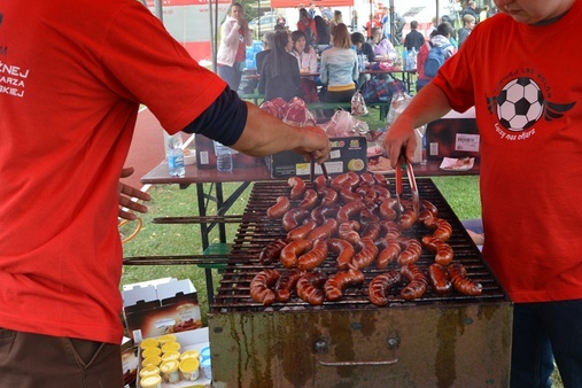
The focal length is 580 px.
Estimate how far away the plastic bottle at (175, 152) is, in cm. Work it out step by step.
Endpoints: (173, 134), (177, 177)
True span ~ 37.1 cm
Span in the image = sqrt((177 - 173)**2 + (177 - 134)**2) = 43 px
Distance from the camera = focal length * true span / span in the image = 580 * 37.1 / 43 = 500.4 cm
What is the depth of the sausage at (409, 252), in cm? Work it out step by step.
Endpoints: (416, 239), (399, 266)
True span ~ 13.4 cm
Span in the image = sqrt((416 - 399)**2 + (266 - 239)**2) = 32 px
Distance from the camera = focal length * true span / span in the image = 580 * 13.4 / 32 = 242.9 cm
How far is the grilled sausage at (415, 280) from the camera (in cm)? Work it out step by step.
Endpoints: (413, 264), (413, 300)
True span ~ 13.8 cm
Span in the image = 300 - 264 = 36 px
Distance from the camera = focal length * true span / span in the image = 580 * 13.8 / 36 = 222.3 cm
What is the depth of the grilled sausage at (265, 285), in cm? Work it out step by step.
Endpoints: (265, 269), (265, 305)
True span ~ 13.7 cm
Span in the image = 305 - 269 = 36 px
Distance from the camera = focal length * true span / span in the image = 580 * 13.7 / 36 = 220.7 cm
